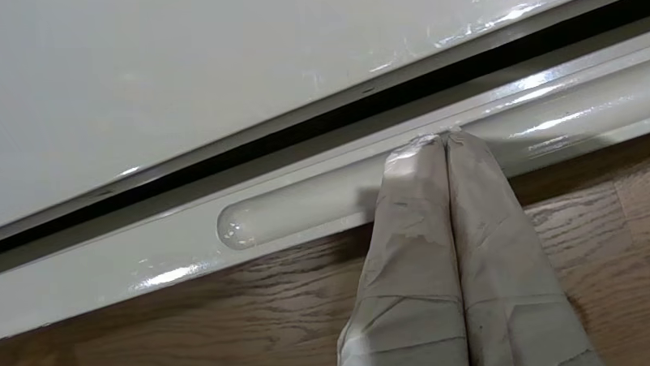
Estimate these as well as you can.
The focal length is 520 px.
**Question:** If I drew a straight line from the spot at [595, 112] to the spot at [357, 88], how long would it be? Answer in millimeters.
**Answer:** It's about 120 mm.

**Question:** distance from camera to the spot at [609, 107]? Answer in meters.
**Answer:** The camera is 0.242 m from the spot at [609, 107].

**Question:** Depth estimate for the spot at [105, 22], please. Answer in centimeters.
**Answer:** It's about 28.0 cm away.

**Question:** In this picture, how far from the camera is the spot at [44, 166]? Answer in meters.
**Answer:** The spot at [44, 166] sits about 0.325 m away.

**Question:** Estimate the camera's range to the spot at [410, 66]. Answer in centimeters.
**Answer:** It's about 25.2 cm away.

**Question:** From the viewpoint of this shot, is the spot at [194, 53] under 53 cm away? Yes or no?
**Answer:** Yes.

